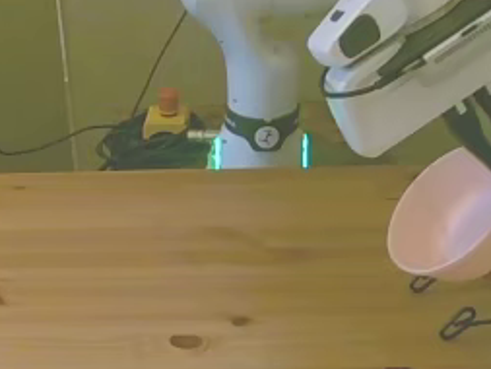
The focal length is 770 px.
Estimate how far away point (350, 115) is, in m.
0.591
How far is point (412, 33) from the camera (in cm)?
57.7
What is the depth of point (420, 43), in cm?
58.1
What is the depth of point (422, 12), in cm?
55.1
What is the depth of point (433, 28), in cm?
56.6
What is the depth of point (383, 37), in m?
0.562
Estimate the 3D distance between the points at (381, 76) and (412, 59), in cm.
2.6
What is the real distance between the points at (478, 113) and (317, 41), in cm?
14.1
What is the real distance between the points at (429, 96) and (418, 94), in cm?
0.9
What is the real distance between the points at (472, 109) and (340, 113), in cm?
10.9
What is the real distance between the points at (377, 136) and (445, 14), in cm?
10.1
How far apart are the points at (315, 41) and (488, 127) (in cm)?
15.4
